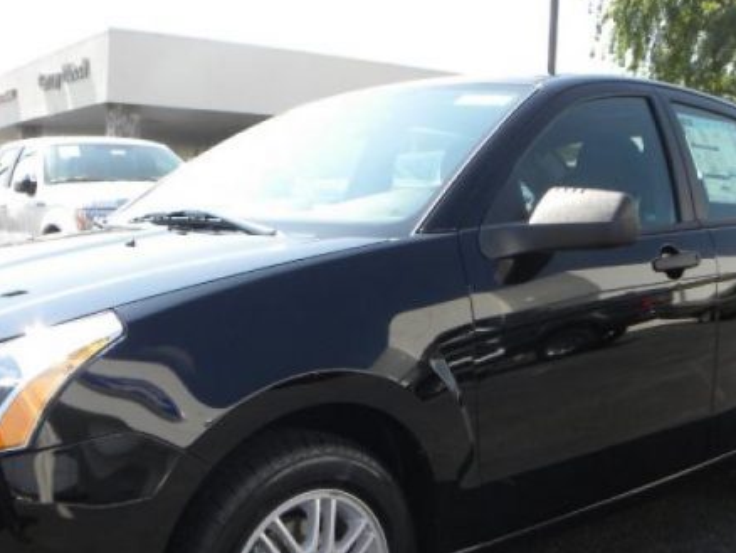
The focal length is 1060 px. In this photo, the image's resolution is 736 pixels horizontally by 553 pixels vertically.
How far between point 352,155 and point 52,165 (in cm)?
768

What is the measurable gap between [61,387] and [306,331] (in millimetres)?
591

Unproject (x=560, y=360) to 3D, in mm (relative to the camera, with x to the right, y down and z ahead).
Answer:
(539, 237, 2994)

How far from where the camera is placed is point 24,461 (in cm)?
206

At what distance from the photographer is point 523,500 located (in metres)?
2.94

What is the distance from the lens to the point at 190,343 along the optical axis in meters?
2.28

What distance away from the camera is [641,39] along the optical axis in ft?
94.7

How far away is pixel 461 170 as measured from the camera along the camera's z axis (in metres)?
3.01

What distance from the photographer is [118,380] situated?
85.6 inches

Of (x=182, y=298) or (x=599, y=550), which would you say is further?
(x=599, y=550)

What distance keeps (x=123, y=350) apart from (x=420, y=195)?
110cm

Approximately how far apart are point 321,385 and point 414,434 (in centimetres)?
33

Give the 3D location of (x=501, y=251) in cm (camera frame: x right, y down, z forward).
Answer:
(36, -7, 289)

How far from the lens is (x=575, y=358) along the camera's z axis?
3.04 m

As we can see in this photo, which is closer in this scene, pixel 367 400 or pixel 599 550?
pixel 367 400

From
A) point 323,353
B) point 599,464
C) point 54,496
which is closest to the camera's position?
point 54,496

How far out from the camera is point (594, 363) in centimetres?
310

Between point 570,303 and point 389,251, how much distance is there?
25.0 inches

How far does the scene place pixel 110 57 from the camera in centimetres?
3096

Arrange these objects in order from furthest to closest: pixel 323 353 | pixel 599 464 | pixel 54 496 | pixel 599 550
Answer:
1. pixel 599 550
2. pixel 599 464
3. pixel 323 353
4. pixel 54 496

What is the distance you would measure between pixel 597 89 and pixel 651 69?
26.9m

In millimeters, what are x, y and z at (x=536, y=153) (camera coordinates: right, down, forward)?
(502, -364, 3212)

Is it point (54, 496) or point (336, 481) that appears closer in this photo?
point (54, 496)
